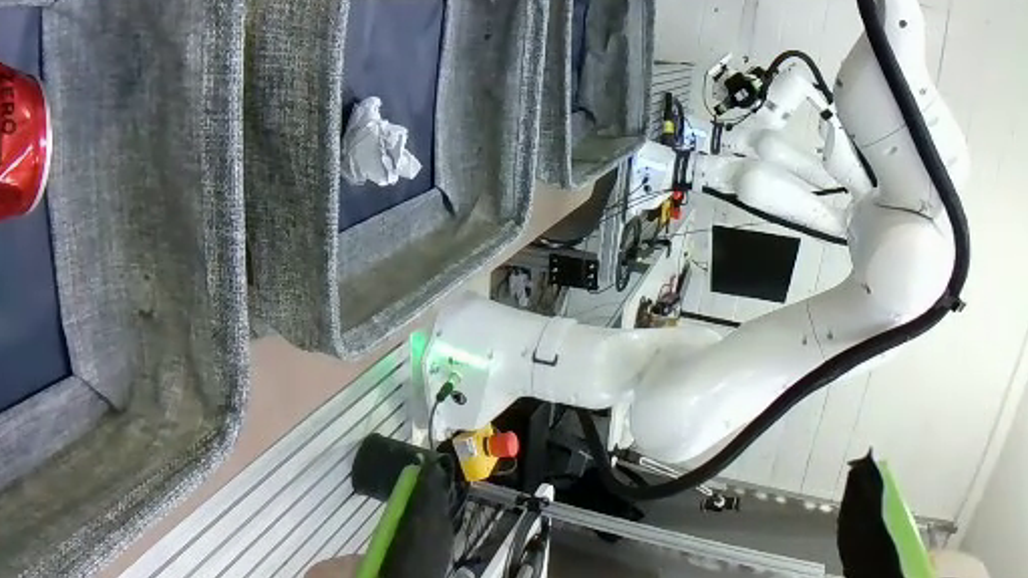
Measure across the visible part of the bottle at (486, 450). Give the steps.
Physical size ~ 9.4 cm
Edge pixels: (458, 462), (516, 438)
Size in pixels = sqrt((516 - 458)**2 + (462 - 438)**2) = 63 px
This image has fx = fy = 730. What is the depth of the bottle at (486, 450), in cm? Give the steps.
Depth = focal length * physical size / size in pixels = 730 * 9.4 / 63 = 108.9 cm
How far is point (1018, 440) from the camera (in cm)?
330.6
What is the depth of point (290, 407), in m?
0.452
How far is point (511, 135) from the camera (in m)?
0.583
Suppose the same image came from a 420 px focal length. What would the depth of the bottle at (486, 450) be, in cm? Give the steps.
Depth = focal length * physical size / size in pixels = 420 * 9.4 / 63 = 62.7 cm
